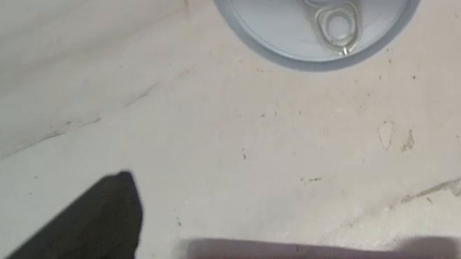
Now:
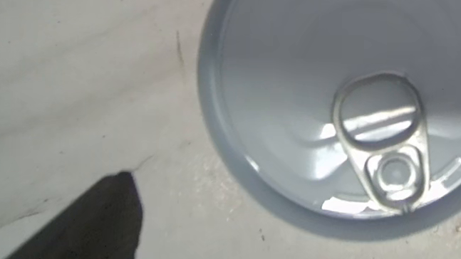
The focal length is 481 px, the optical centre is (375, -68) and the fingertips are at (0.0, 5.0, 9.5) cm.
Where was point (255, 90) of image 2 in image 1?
out of view
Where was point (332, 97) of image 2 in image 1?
out of view
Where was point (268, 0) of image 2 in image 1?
out of view
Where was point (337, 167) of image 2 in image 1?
[299, 23]
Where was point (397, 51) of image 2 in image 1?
out of view
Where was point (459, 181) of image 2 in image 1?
[383, 32]
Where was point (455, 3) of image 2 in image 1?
out of view
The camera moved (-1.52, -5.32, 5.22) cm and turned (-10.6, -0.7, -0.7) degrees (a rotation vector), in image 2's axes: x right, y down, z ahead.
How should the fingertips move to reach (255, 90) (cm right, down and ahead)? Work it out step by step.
Match in image 1: out of view, so can't triangulate
Depth by eye ≈ 10.8 cm
Right of the camera ≈ -2.7 cm
Down from the camera ≈ 3.3 cm
From the fingertips = (right, down, depth) - fingertips = (-2.7, 3.3, 10.8) - (0.0, 5.0, 9.5) = (-2.7, -1.7, 1.3) cm
Between the fingers? no
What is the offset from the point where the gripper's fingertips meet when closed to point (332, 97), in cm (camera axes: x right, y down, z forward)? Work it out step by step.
Match in image 1: out of view, so can't triangulate
Depth by eye ≈ 10.9 cm
Right of the camera ≈ -1.0 cm
Down from the camera ≈ 3.5 cm
From the fingertips = (right, down, depth) - fingertips = (-1.0, 3.5, 10.9) - (0.0, 5.0, 9.5) = (-1.0, -1.5, 1.4) cm
Between the fingers? no
